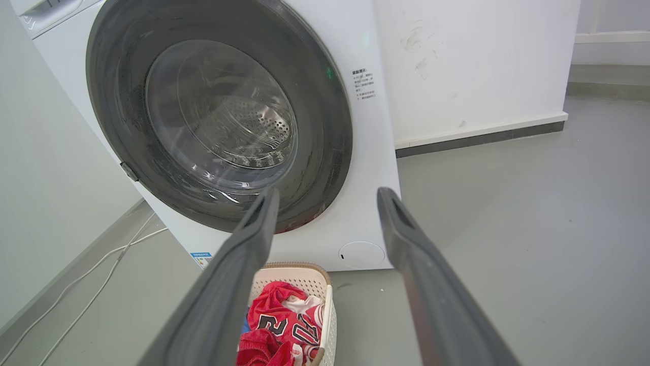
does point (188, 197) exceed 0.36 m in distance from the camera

yes

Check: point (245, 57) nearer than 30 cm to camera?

no

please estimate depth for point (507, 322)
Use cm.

approx. 49.5 cm

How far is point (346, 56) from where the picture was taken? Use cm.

approx. 36.6 cm

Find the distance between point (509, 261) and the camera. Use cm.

approx. 59.8 cm

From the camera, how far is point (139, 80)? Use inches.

approx. 17.1 in

